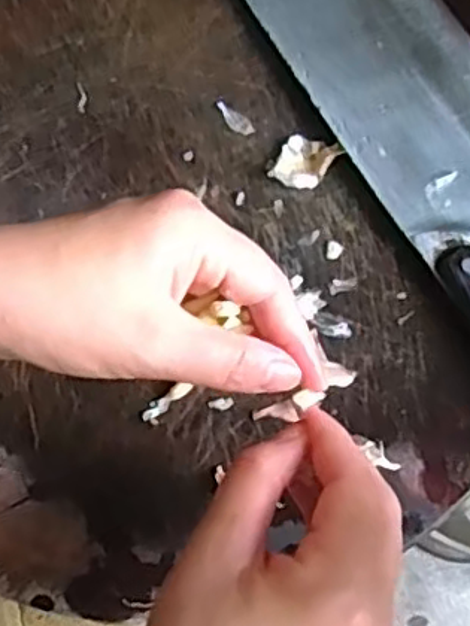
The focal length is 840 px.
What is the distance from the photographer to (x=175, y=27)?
40.7cm

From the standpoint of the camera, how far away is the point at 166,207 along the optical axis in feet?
0.86

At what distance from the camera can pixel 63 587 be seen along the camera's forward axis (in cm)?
34.6

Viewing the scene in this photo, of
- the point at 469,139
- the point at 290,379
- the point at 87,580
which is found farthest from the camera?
the point at 469,139

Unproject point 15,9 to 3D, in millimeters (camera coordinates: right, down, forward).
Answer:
(-105, -144, 408)

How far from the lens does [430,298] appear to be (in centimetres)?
37.4

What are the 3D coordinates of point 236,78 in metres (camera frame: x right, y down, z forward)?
(0.001, -0.110, 0.400)

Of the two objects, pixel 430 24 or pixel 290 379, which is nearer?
pixel 290 379

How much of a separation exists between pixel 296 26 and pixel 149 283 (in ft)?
0.65

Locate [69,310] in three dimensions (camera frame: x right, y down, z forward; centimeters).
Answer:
(-4.9, -0.1, 24.7)

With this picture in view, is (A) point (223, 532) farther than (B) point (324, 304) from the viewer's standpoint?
No

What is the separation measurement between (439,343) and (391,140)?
0.307ft

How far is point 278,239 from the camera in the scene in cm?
38.3

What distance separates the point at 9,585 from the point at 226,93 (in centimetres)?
24.1

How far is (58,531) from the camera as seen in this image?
0.35 m

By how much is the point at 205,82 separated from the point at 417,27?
0.10 metres

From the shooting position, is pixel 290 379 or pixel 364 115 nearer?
pixel 290 379

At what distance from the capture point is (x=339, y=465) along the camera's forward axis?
0.26 metres

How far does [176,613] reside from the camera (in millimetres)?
247

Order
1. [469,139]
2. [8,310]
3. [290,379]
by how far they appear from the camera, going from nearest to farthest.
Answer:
[8,310] → [290,379] → [469,139]

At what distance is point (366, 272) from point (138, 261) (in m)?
0.15

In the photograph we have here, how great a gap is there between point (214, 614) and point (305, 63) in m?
0.26

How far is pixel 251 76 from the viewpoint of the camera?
0.40 m
